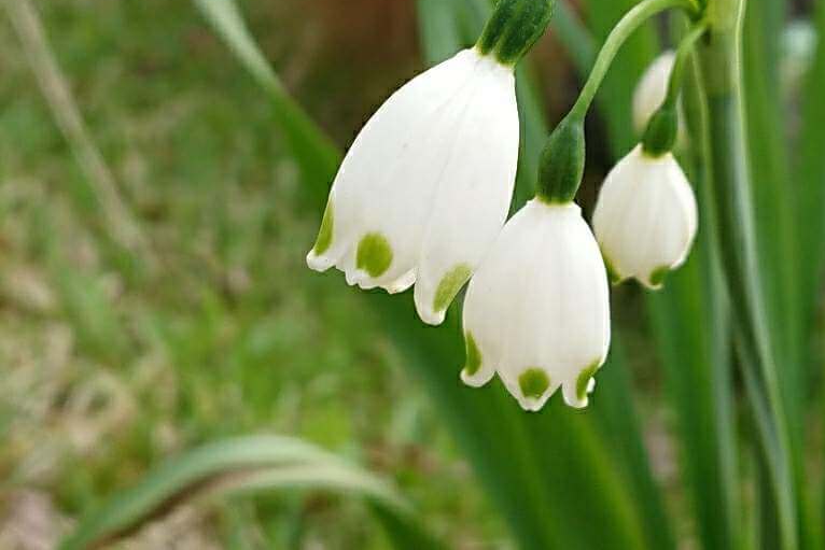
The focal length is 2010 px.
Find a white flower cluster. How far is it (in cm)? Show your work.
Location: (465, 235)
Edge pixels: (352, 144), (656, 283)
Size in the image = sqrt((656 - 352)**2 + (283 - 144)**2) = 334 px
Physical size ~ 2.3 cm
Distance = focal length * physical size / size in the image = 2010 * 2.3 / 334 = 13.8 cm
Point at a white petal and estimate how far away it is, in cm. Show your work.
Location: (387, 154)
Edge pixels: (311, 266), (464, 51)
Size in the image = sqrt((464 - 311)**2 + (266 - 51)**2) = 264 px
Physical size ~ 1.8 cm
Distance = focal length * physical size / size in the image = 2010 * 1.8 / 264 = 13.7 cm
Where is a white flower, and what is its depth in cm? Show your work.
Location: (425, 184)
Edge pixels: (372, 287), (492, 59)
Size in the image = sqrt((492 - 372)**2 + (287 - 59)**2) = 258 px
Physical size ~ 1.8 cm
Distance = focal length * physical size / size in the image = 2010 * 1.8 / 258 = 14.0 cm
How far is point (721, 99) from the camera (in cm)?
16.4
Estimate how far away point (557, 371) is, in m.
0.144
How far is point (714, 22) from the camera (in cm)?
16.0
